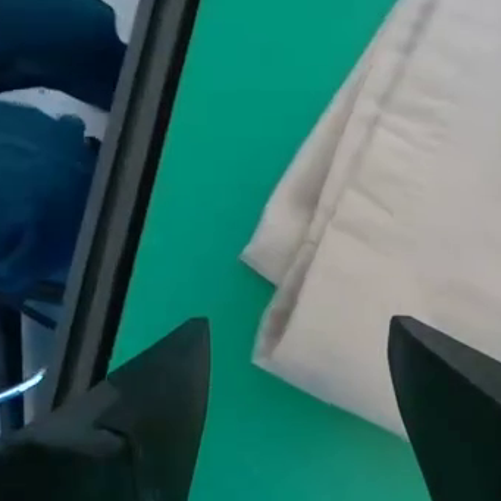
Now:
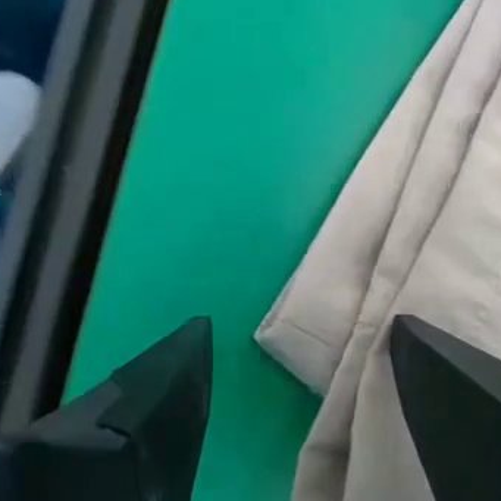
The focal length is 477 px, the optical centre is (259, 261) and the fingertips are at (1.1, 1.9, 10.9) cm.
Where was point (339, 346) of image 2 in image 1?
[289, 255]
